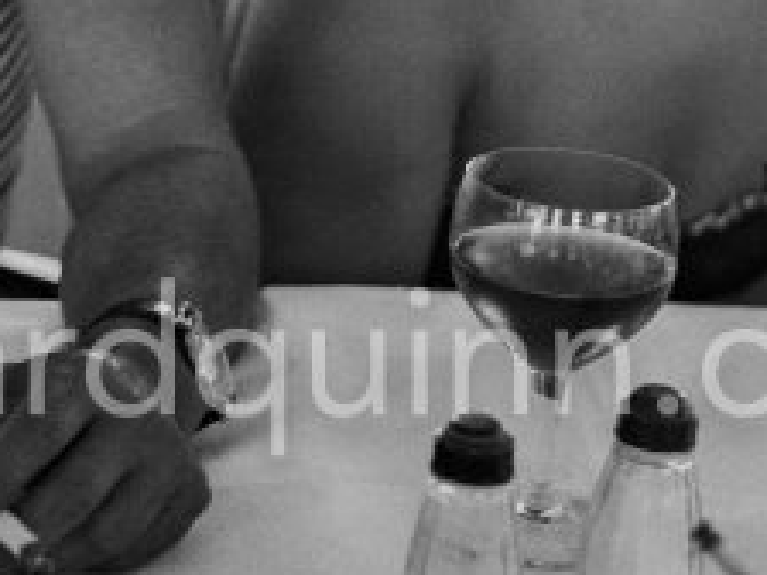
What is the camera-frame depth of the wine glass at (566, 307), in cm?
121.0
